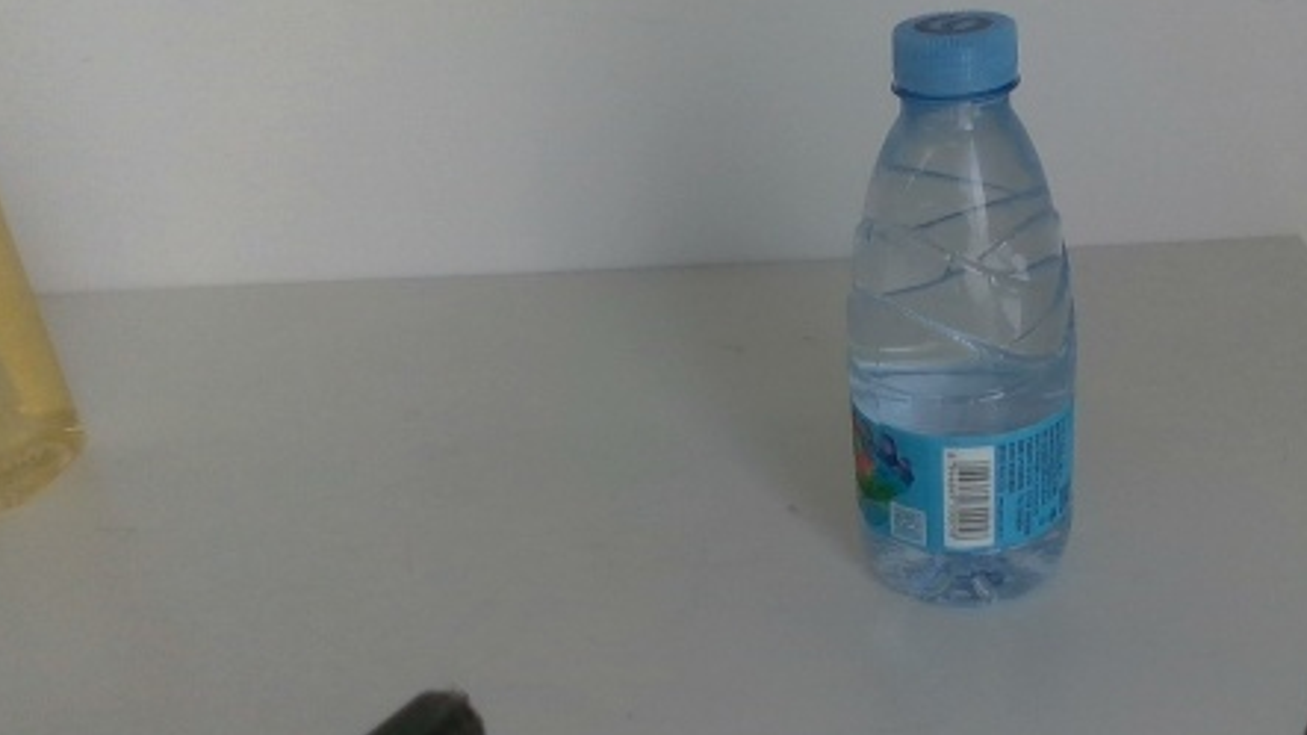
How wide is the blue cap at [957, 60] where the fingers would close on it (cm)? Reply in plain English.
The estimated width of the blue cap at [957, 60] is 3.0 centimetres.

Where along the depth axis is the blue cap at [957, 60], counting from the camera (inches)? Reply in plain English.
Looking through the camera, the blue cap at [957, 60] is about 12.7 inches away.

